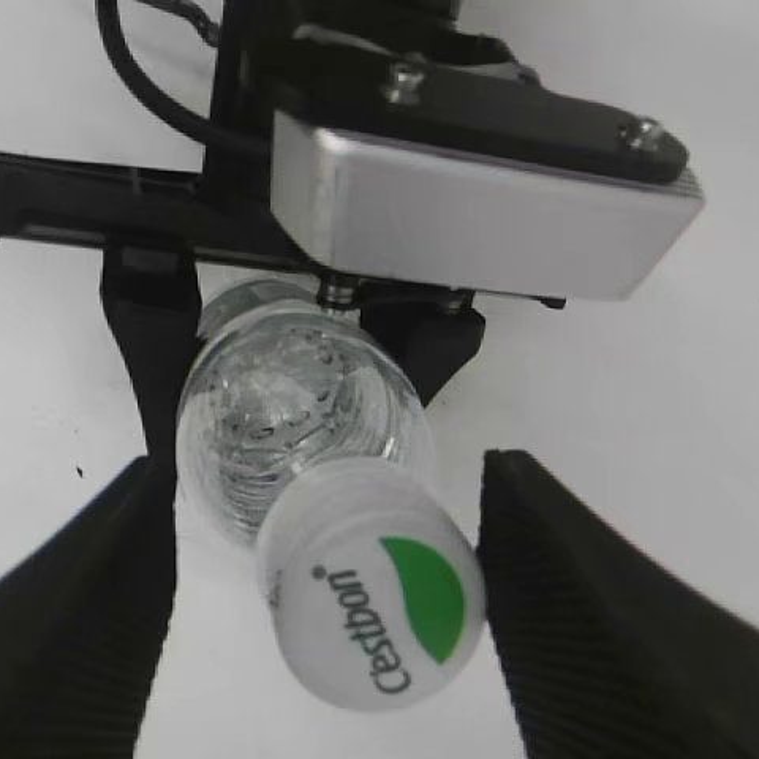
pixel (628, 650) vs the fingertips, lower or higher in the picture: Lower.
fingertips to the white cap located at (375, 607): 19 millimeters.
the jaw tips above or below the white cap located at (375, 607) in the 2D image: Above.
